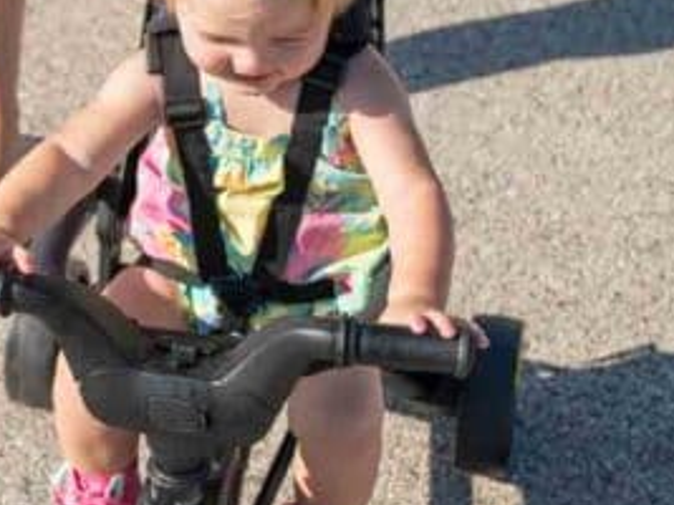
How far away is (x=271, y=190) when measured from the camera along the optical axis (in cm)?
279

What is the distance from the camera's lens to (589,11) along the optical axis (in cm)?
456

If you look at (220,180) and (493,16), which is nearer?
(220,180)

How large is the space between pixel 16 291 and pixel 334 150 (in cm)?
60

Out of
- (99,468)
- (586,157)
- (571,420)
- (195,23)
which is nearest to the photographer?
(195,23)

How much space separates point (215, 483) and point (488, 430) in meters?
0.70

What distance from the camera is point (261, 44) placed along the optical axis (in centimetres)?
247

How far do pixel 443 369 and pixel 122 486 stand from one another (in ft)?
2.71

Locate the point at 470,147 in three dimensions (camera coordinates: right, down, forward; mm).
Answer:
(266, -209, 4093)

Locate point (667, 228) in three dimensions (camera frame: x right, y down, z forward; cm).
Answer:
(63, -4, 390)

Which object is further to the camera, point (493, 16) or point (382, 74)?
point (493, 16)

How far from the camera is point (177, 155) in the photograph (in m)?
2.79

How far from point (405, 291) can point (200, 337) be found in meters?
0.27

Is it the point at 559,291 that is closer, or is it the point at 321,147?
the point at 321,147

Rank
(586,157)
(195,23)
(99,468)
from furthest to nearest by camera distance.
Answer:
(586,157)
(99,468)
(195,23)

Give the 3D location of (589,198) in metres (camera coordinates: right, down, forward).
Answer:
(0.49, -0.10, 3.97)

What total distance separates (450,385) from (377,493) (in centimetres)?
25

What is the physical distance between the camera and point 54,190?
2683 millimetres

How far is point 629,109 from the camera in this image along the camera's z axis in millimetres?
4243

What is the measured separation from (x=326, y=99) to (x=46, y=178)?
389 mm

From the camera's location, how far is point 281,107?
2762 mm

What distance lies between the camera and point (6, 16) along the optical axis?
11.4ft

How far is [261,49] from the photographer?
247 centimetres
